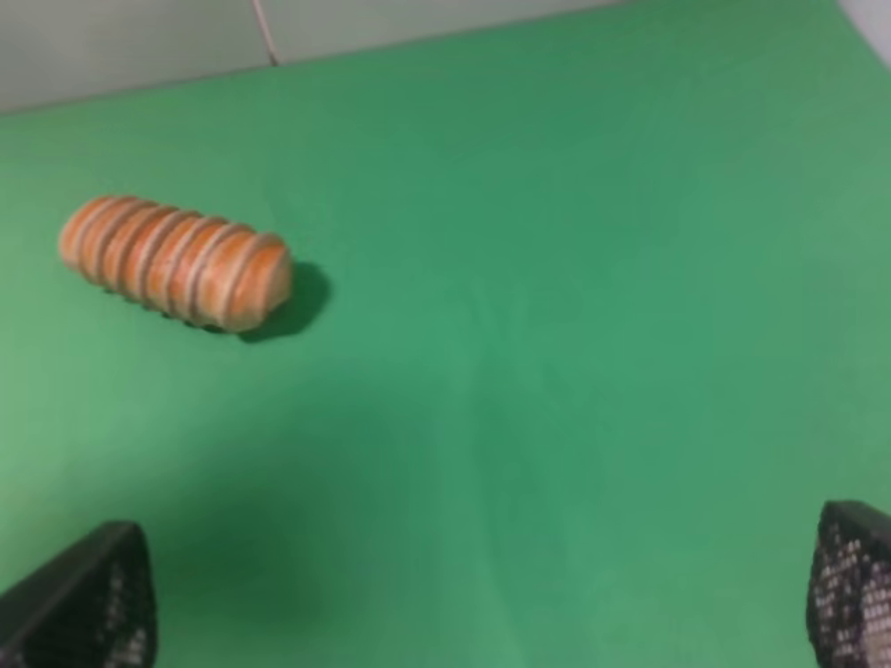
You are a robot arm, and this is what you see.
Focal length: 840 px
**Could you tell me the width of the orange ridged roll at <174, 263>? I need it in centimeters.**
6.0 centimeters wide.

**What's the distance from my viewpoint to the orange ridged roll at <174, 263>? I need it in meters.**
It's roughly 0.448 meters from the lens.

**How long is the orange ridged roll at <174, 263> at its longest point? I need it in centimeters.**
I'd guess 13.9 centimeters.

